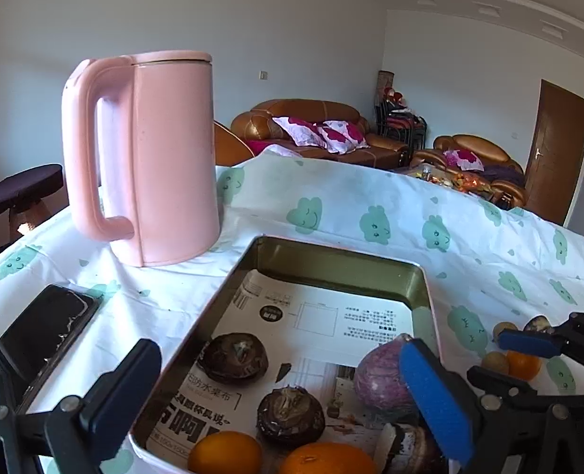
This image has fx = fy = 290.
The spot at pixel (455, 40) — depth (m)?
3.09
Distance from the spot at pixel (380, 67) to the spot at pixel (426, 81) (m)?
0.79
How far does the camera sit from the spot at pixel (262, 384) (m)?
0.17
The spot at pixel (387, 144) closer than the spot at pixel (490, 270)? True or false?
False
So which is further, the spot at pixel (426, 81) or the spot at pixel (108, 412)?
spot at pixel (426, 81)
what depth is the spot at pixel (380, 67) at
I need it in m.
3.97
How far apart, point to point, are the spot at pixel (108, 412) and the spot at pixel (490, 270) (m)?
0.42
